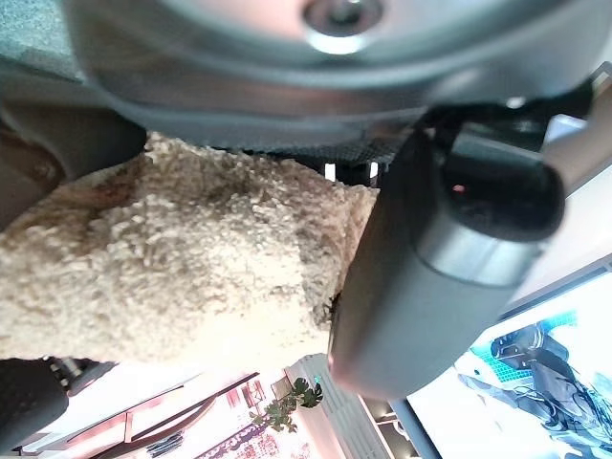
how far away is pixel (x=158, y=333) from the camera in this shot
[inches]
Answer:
I'd say 3.6 in.
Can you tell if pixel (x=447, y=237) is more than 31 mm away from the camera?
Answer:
yes
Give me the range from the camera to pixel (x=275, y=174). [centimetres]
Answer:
Around 9.1 cm.
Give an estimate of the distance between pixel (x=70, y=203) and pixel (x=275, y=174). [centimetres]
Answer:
Around 6.9 cm, point to point.
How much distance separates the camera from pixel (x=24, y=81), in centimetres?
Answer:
12.1 cm, roughly.
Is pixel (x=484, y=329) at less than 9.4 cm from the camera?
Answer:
yes
